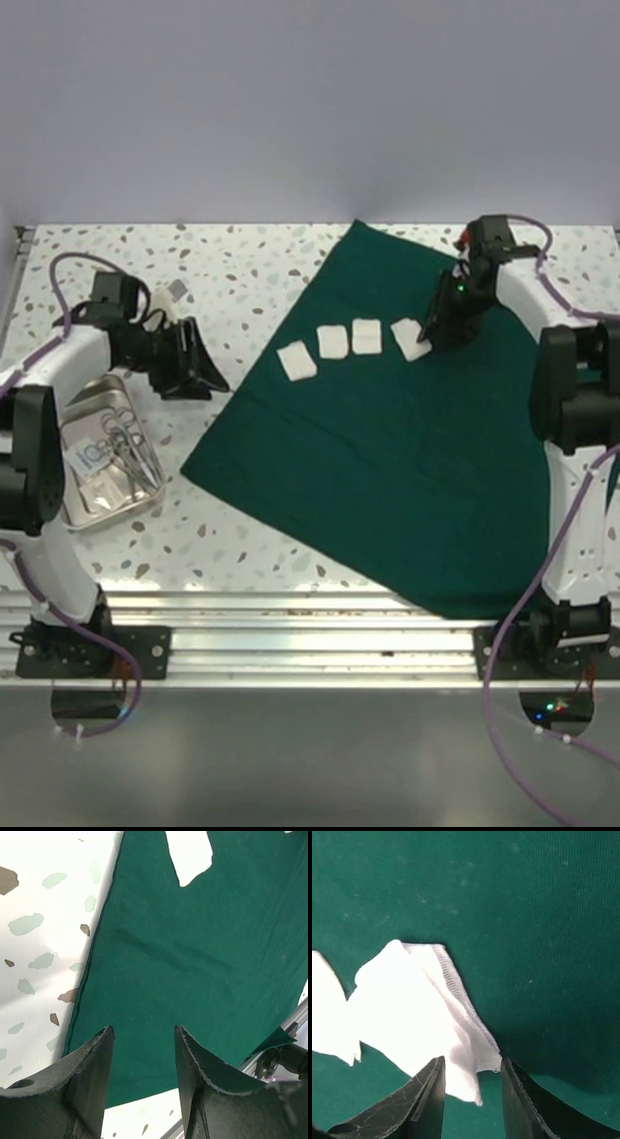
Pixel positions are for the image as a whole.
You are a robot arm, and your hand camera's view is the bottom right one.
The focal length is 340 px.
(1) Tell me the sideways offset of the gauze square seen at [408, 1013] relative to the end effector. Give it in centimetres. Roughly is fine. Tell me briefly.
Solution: From here, 3 centimetres to the left.
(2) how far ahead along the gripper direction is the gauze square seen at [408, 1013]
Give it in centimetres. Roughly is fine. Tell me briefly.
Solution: Approx. 2 centimetres.
